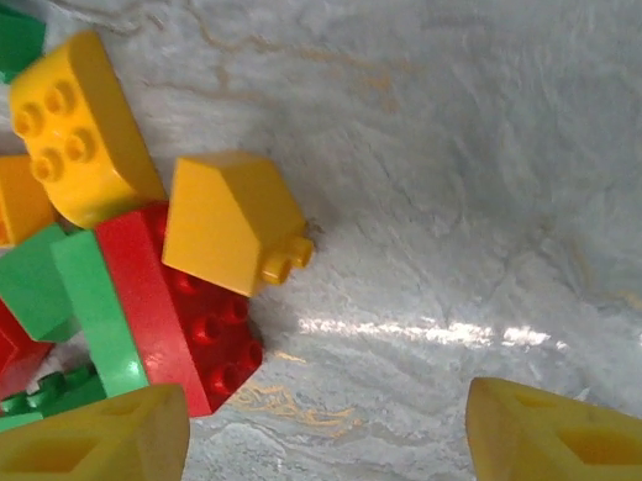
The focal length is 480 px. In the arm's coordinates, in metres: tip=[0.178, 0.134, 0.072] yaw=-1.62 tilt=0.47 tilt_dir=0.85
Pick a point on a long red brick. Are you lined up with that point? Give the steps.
Long red brick: at (191, 321)
Where the gripper would land: (397, 309)
Error right in the image ~ -0.055 m
Error up in the image ~ -0.001 m
Image right, in the arm's axes = (cos(yaw), sin(yaw)) = (cos(-1.62), sin(-1.62)) = (-0.049, -0.999)
Image up, in the arm's axes = (-sin(yaw), cos(yaw)) = (0.999, -0.049)
Move = error right * image right + error up * image up = -0.055 * (-0.049, -0.999) + (-0.001) * (0.999, -0.049) = (0.002, 0.055) m
Goal = tip + move = (0.178, 0.134) + (0.002, 0.055) = (0.180, 0.189) m
Length of the move = sqrt(0.002**2 + 0.055**2) = 0.055 m
Lined up (within 0.02 m)? 0.055 >= 0.02, so no
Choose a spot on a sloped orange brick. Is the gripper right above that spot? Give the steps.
Sloped orange brick: at (229, 222)
Where the gripper would land: (397, 309)
Error right in the image ~ -0.037 m
Error up in the image ~ 0.030 m
Image right, in the arm's axes = (cos(yaw), sin(yaw)) = (cos(-1.62), sin(-1.62)) = (-0.049, -0.999)
Image up, in the arm's axes = (-sin(yaw), cos(yaw)) = (0.999, -0.049)
Move = error right * image right + error up * image up = -0.037 * (-0.049, -0.999) + 0.030 * (0.999, -0.049) = (0.032, 0.035) m
Goal = tip + move = (0.178, 0.134) + (0.032, 0.035) = (0.210, 0.169) m
Length of the move = sqrt(0.032**2 + 0.035**2) = 0.047 m
Lined up (within 0.02 m)? 0.047 >= 0.02, so no
